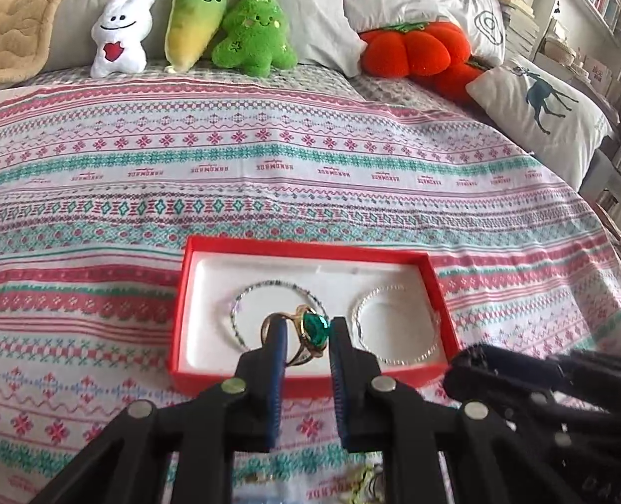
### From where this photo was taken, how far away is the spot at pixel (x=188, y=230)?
24.4 centimetres.

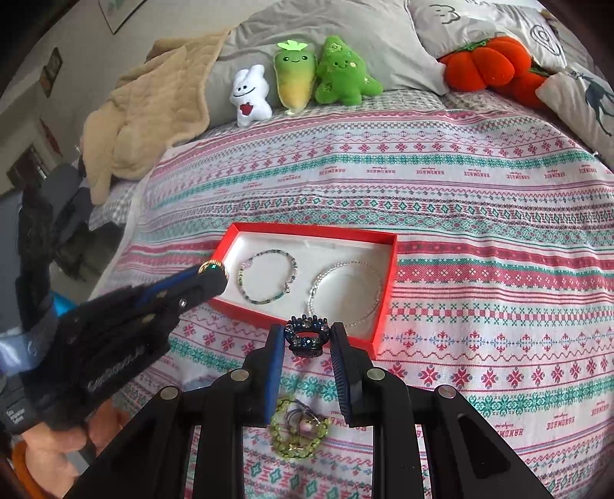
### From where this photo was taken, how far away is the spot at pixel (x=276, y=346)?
9.5 centimetres.

